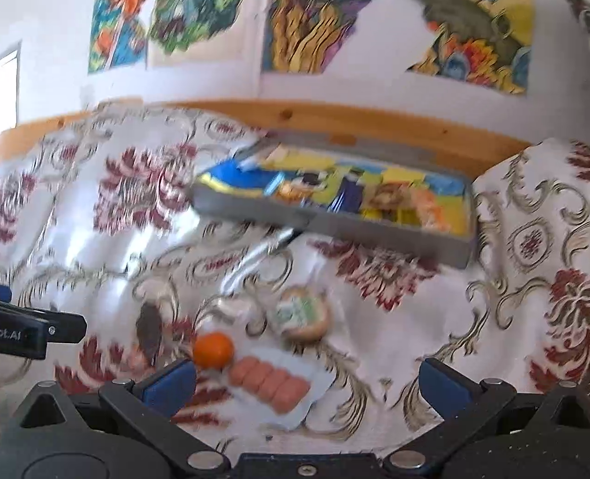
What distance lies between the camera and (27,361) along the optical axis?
0.731ft

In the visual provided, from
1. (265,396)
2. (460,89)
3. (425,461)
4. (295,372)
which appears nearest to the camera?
(425,461)

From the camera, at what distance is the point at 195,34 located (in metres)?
0.67

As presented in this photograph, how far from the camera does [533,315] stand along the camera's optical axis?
0.24m

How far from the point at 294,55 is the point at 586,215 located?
1.933 ft

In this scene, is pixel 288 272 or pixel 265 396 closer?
pixel 265 396

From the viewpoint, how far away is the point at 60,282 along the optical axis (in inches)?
12.13

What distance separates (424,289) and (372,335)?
0.224 feet

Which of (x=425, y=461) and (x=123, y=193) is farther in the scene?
(x=123, y=193)

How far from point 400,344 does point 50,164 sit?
55.8 cm

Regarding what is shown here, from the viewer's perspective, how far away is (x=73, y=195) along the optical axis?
38.1 centimetres

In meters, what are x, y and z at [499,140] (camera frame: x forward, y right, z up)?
(0.506, 0.351, 0.182)

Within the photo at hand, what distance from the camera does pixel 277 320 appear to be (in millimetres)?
297

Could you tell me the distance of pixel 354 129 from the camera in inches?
23.17

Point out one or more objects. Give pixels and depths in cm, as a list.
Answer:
- grey tray (423, 244): 34.2 cm
- green label (300, 315): 29.6 cm
- silvery wrapped stick (257, 253): 36.8 cm
- dark elongated snack (148, 326): 30.5 cm
- wooden rail (349, 119): 58.5 cm
- brocade cloth (534, 246): 31.5 cm

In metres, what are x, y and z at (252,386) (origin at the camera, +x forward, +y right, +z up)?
(0.250, -0.034, -0.114)

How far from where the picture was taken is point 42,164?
43.7 cm

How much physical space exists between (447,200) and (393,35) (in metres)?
0.35
